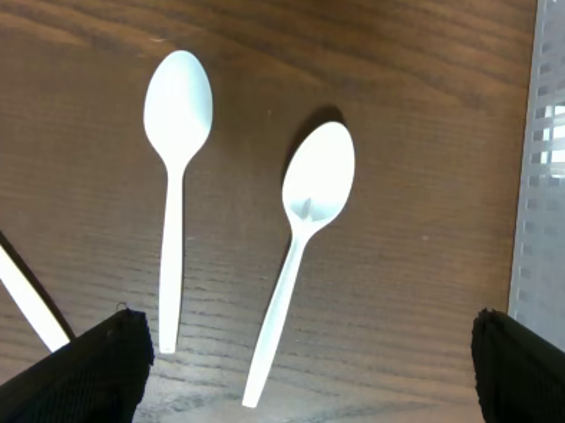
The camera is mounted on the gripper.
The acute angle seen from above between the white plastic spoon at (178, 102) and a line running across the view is 89 deg.
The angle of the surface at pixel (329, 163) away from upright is 85 deg.
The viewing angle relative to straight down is 6 deg.
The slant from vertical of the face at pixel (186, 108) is 85 deg.
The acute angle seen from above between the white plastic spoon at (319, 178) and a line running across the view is 67 deg.
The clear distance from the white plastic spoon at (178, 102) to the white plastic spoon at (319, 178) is 4 cm.
